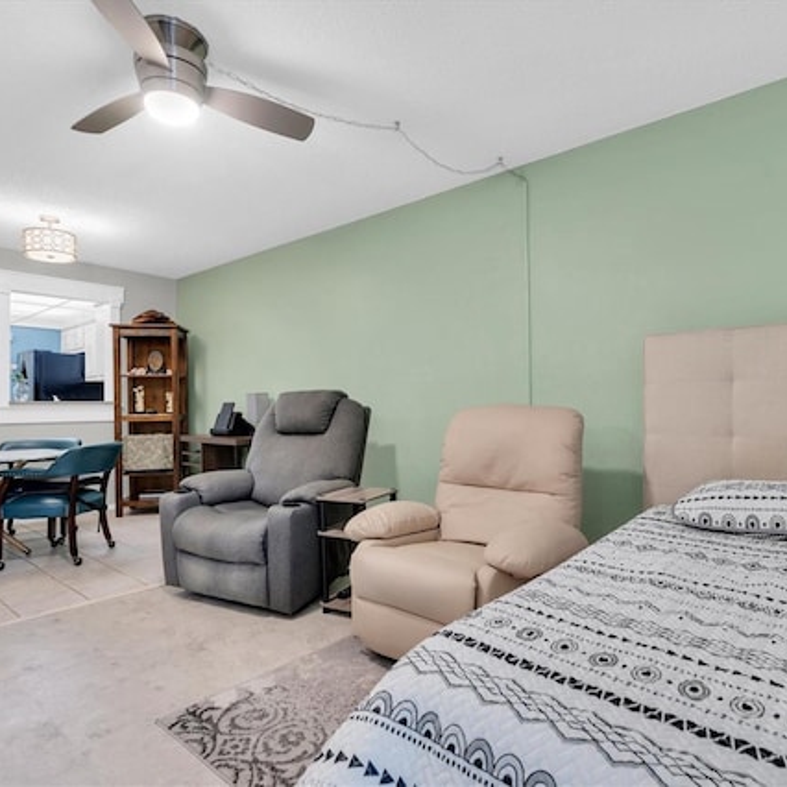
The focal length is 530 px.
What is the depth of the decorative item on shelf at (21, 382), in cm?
508.0
